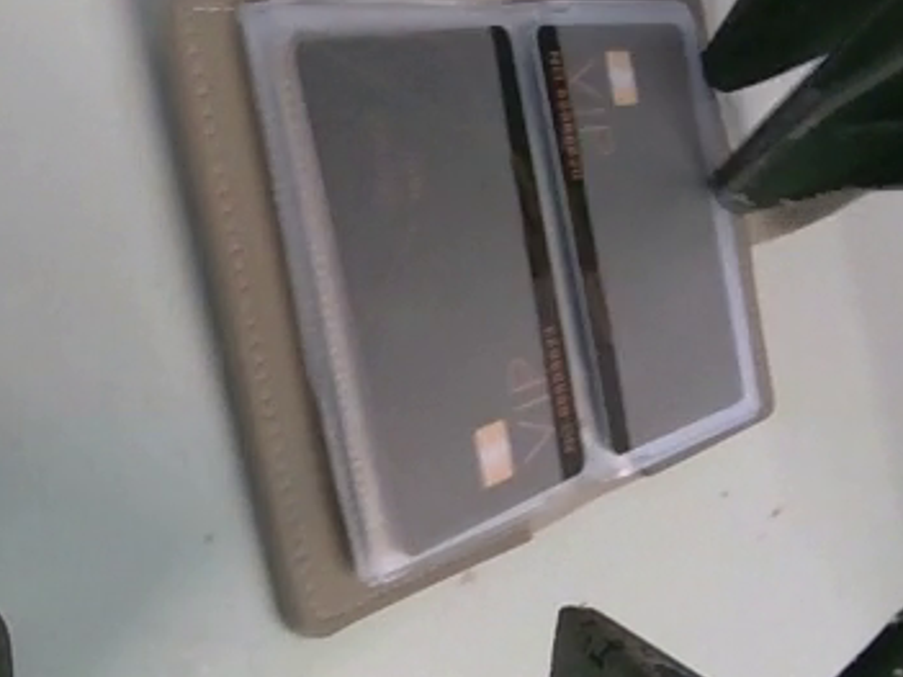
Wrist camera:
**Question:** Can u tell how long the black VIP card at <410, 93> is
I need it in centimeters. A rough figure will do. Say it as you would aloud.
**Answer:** nine centimetres

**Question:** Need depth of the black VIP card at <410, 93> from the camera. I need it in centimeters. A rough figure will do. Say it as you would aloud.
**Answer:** nineteen centimetres

